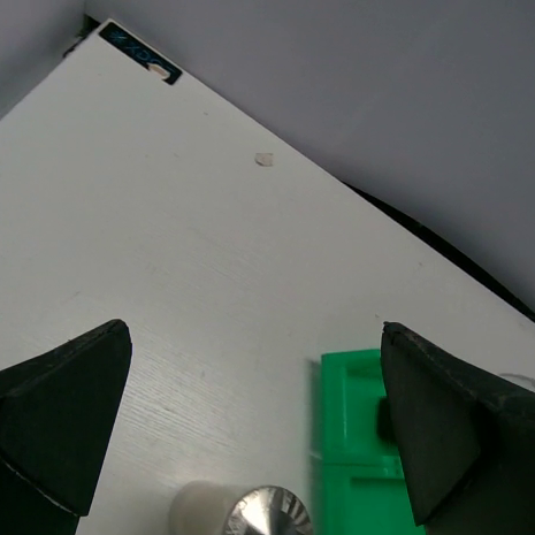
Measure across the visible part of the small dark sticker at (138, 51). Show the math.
Physical size ≈ 11.0 cm
Edges: (104, 27), (177, 78)
Apparent size = √((177 − 104)² + (78 − 27)²) = 89 px
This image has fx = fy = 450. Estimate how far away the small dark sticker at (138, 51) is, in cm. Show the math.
Depth = focal length × physical size ÷ apparent size = 450 × 11.0 ÷ 89 = 55.6 cm
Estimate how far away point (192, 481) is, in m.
0.444
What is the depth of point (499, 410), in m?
0.075
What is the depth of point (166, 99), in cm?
58.5
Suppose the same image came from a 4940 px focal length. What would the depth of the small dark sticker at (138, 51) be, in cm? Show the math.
Depth = focal length × physical size ÷ apparent size = 4940 × 11.0 ÷ 89 = 610.6 cm
